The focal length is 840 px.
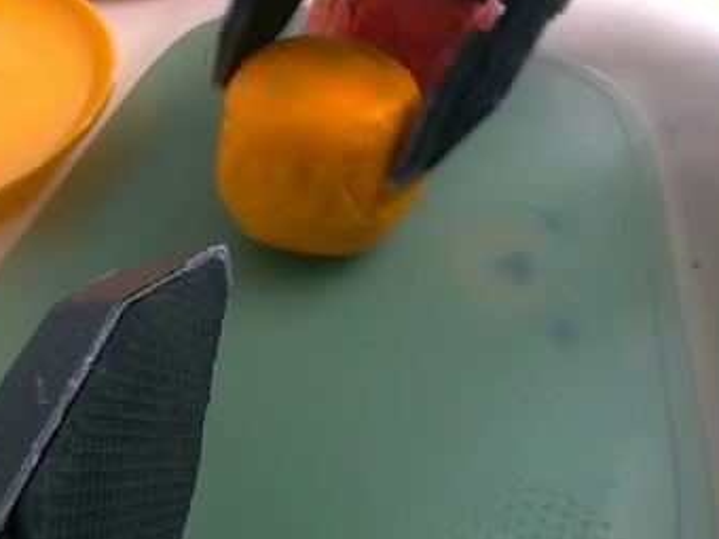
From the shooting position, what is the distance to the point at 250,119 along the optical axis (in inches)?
9.24

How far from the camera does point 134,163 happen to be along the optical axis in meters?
0.292

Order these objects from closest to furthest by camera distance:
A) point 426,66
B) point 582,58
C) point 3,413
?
point 3,413
point 426,66
point 582,58

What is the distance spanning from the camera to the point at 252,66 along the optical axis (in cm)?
24.5

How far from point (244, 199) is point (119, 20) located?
164 mm

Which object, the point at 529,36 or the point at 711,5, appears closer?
the point at 529,36

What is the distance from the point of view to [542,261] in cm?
27.6

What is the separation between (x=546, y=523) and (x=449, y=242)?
0.101 meters

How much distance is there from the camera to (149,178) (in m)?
0.287

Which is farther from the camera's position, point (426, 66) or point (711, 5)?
point (711, 5)

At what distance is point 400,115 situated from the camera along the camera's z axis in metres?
0.240

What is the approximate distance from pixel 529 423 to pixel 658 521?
41 mm

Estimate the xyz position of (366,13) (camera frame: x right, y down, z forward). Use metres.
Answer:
(0.002, -0.085, 0.273)

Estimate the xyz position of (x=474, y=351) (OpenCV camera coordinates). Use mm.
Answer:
(34, 24, 245)

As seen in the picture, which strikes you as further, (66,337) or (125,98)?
(125,98)

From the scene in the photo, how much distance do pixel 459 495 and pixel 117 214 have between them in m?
0.140

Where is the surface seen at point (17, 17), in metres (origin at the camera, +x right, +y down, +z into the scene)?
(-0.138, -0.102, 0.344)

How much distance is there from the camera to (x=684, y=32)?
0.412 meters

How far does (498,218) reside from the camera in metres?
0.289

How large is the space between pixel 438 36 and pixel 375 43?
22 millimetres

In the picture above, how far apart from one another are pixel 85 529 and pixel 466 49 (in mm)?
188

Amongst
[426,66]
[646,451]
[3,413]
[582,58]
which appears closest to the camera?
[3,413]

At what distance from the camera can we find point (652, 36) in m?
0.404
